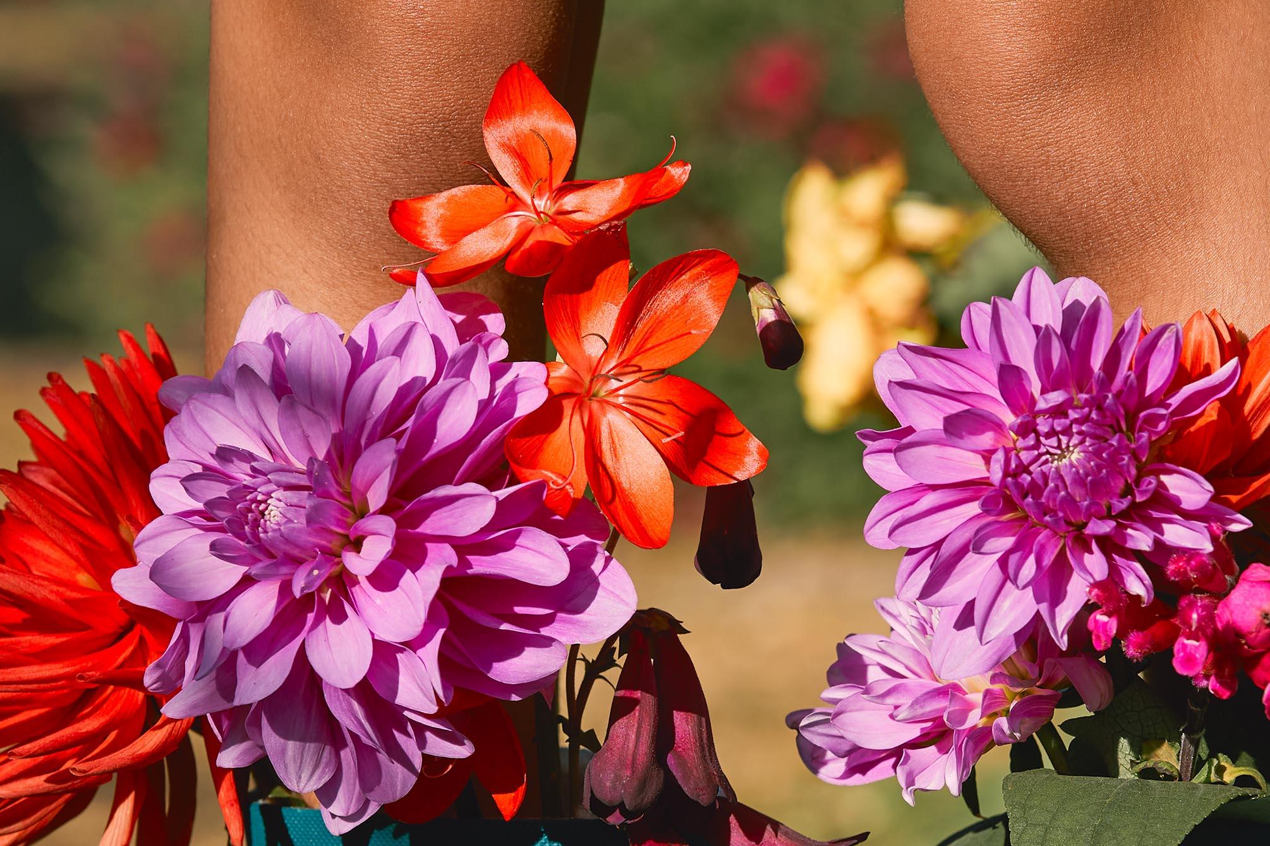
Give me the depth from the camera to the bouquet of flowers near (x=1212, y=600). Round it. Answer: Close to 105 centimeters.
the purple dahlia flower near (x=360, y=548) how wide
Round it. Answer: Just about 13 centimeters.
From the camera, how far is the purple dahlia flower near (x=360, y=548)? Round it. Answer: I'd estimate 106 centimeters.
